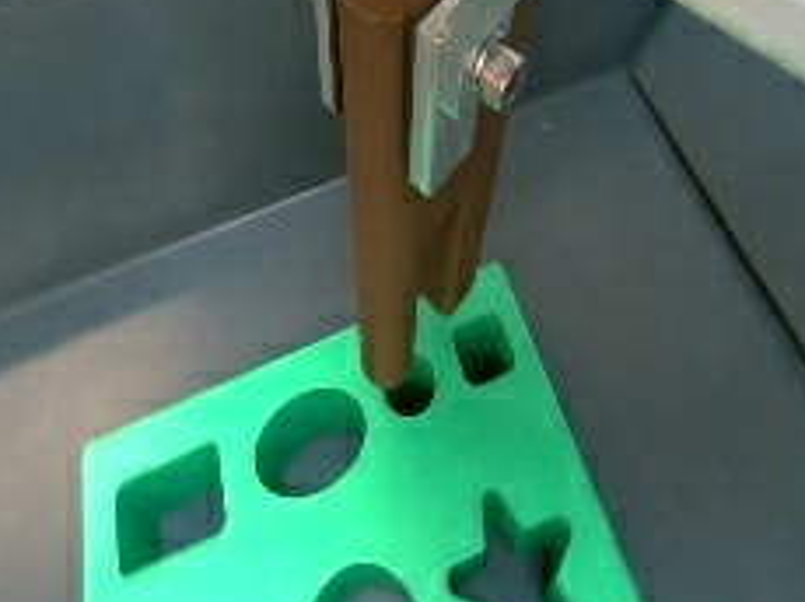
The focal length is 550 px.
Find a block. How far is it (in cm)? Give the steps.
Pixel: (278, 519)
Endpoints: (82, 470), (586, 470)
Size in the image = 586 - 82 = 504 px
Physical size ≈ 24.1 cm
Distance = focal length × physical size / size in the image = 550 × 24.1 / 504 = 26.3 cm
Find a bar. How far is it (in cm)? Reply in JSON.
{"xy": [404, 169], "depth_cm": 14.4}
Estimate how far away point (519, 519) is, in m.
0.237
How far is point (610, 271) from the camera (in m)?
0.335
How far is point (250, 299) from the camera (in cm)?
35.7
